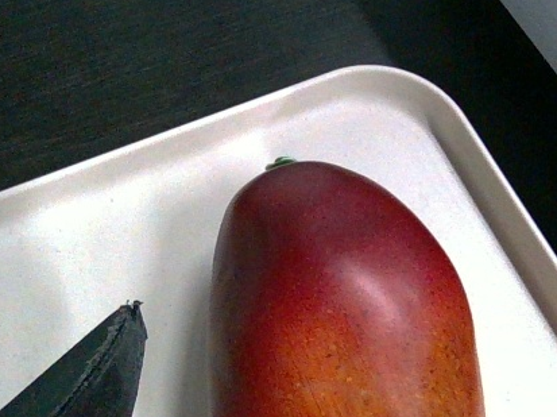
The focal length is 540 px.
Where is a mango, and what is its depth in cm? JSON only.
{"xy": [340, 338], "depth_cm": 10.5}
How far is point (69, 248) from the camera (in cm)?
17.3
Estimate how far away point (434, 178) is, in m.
0.182
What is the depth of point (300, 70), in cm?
20.5
